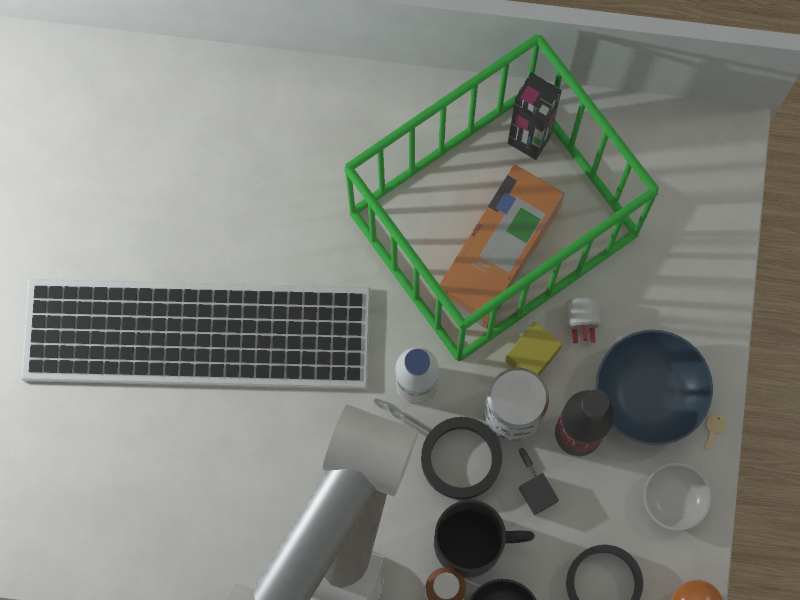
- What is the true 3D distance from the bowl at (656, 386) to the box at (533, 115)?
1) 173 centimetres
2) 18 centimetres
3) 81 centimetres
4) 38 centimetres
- 4
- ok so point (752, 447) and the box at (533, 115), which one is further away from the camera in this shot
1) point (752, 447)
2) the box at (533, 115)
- 1
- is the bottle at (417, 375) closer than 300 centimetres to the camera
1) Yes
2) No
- 1
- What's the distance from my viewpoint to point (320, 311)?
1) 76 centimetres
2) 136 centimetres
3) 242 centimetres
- 3
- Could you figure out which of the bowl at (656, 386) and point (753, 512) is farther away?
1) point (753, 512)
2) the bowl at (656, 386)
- 1
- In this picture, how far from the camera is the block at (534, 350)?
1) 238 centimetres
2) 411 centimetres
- 1
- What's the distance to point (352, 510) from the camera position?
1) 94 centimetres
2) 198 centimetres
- 2
